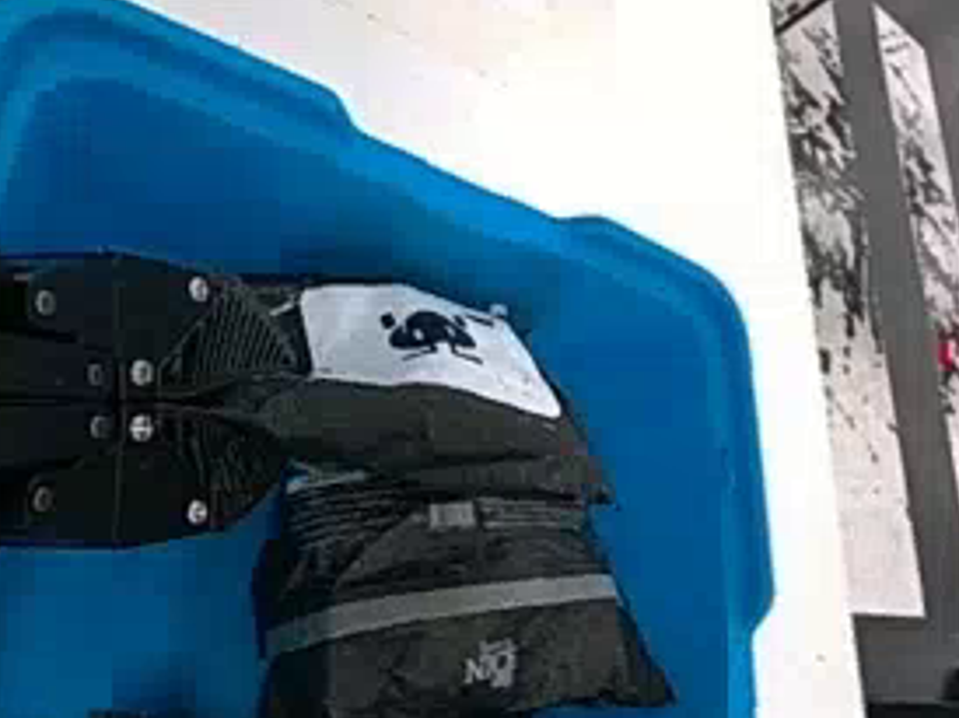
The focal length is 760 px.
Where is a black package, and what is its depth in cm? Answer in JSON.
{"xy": [442, 618], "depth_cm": 21.0}
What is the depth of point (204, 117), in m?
0.190
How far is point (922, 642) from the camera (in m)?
1.898
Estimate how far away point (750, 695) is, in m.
0.245
